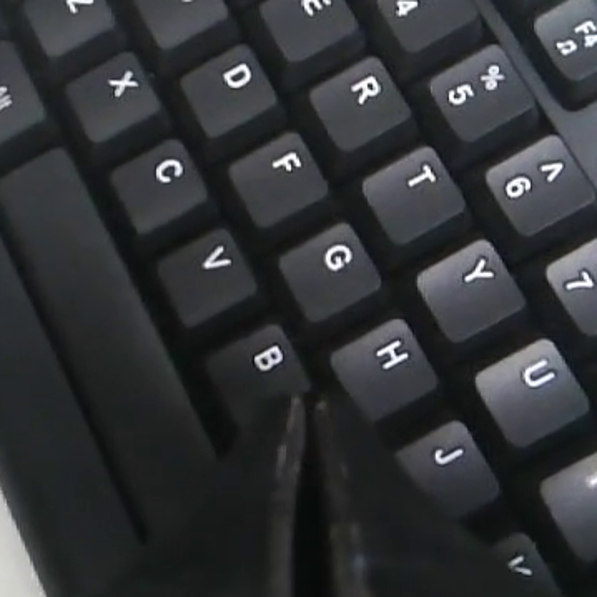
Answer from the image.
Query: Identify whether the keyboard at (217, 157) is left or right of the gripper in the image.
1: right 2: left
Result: 2
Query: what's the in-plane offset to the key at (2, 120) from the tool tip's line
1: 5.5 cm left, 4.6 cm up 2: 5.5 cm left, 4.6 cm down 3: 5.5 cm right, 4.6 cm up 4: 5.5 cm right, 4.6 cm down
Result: 1
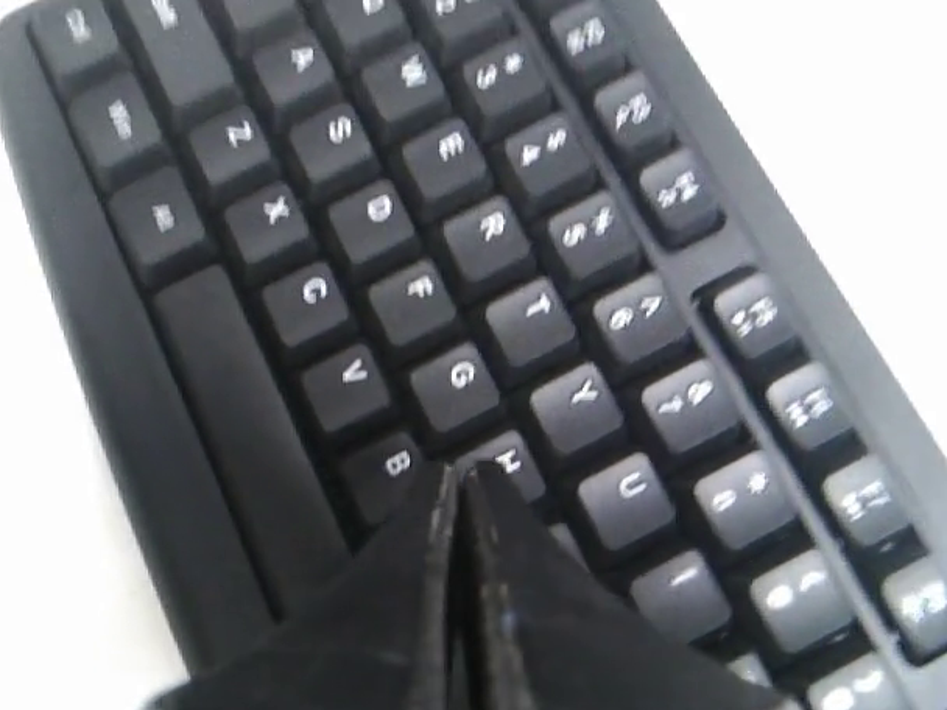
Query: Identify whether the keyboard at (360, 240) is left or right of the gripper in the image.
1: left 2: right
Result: 1
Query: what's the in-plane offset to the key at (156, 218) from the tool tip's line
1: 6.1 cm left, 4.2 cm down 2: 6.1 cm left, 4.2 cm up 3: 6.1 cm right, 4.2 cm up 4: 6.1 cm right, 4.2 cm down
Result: 2
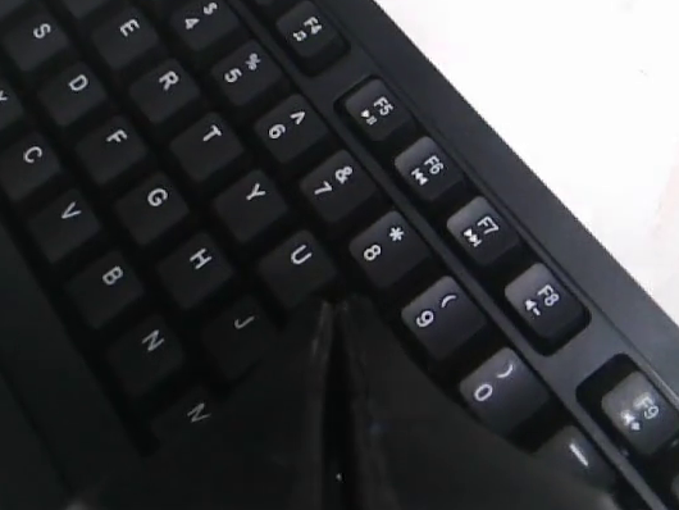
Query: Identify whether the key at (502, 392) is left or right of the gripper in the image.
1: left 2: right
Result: 2
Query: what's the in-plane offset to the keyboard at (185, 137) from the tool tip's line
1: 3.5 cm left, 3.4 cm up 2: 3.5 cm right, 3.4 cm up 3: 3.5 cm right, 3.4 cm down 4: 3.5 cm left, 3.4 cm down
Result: 1
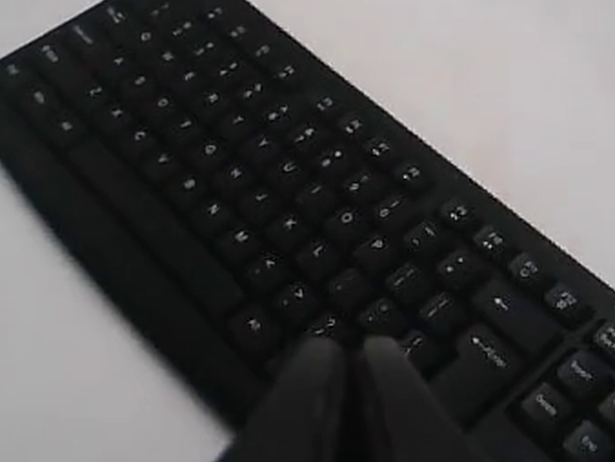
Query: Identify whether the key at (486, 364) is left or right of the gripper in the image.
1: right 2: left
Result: 1
